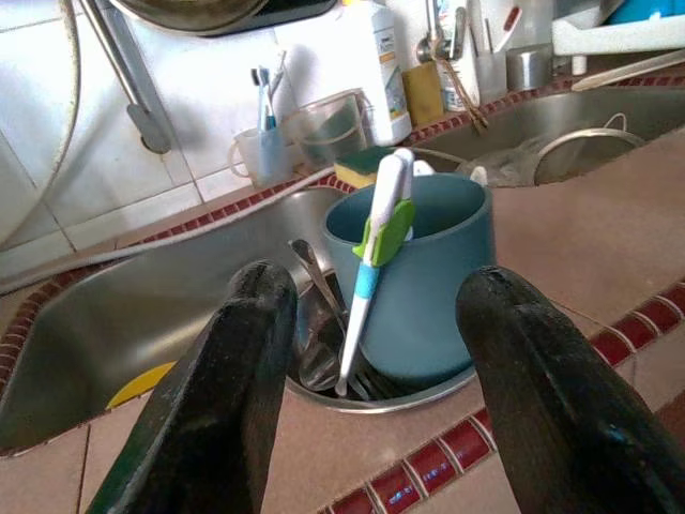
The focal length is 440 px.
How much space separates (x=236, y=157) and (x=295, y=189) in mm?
122

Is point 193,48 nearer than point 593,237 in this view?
No

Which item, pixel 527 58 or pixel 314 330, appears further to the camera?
pixel 527 58

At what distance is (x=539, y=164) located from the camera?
0.676 meters

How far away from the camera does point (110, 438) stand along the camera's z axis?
10.09 inches

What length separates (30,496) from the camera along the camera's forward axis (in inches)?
9.24

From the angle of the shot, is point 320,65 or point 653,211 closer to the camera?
point 653,211

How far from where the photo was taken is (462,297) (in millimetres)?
106

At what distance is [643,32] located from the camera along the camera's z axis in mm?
621

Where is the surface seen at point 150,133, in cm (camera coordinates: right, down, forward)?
(-24.2, -15.1, 53.6)

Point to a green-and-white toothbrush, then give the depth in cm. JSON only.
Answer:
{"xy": [377, 263], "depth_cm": 17.9}

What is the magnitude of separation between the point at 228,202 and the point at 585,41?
0.627 metres

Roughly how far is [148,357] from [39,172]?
0.278 meters

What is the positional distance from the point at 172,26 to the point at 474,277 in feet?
1.925

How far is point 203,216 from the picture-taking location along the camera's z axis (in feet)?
1.974

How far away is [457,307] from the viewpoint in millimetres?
109

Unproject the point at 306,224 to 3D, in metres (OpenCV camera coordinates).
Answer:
(-0.056, -0.045, 0.633)

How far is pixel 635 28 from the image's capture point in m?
0.629
